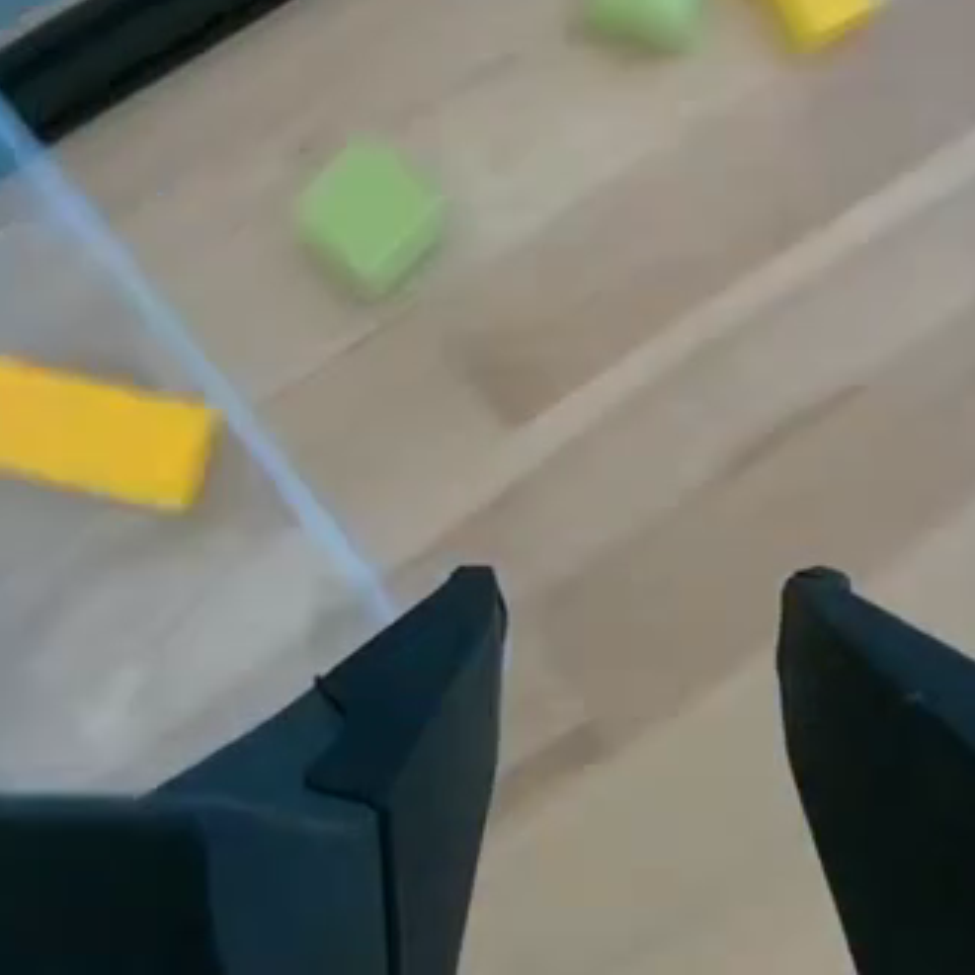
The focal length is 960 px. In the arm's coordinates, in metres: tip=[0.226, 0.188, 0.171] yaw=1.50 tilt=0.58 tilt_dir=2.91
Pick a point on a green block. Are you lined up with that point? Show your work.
Green block: pixel (371, 214)
Spot straight below the gripper: (520, 655)
Gap right in the picture: about -0.043 m
Gap up in the picture: about 0.113 m
Picture right, in the arm's axes = (cos(yaw), sin(yaw)) = (cos(1.50), sin(1.50)) = (0.071, 0.997)
Picture up, in the arm's axes = (-sin(yaw), cos(yaw)) = (-0.997, 0.071)
Move = gap right * picture right + gap up * picture up = -0.043 * (0.071, 0.997) + 0.113 * (-0.997, 0.071) = (-0.116, -0.035) m
Goal = tip + move = (0.226, 0.188) + (-0.116, -0.035) = (0.110, 0.153) m
Length of the move = sqrt((-0.116)^2 + (-0.035)^2) = 0.121 m
Lined up (within 0.02 m)? 0.121 >= 0.02, so no
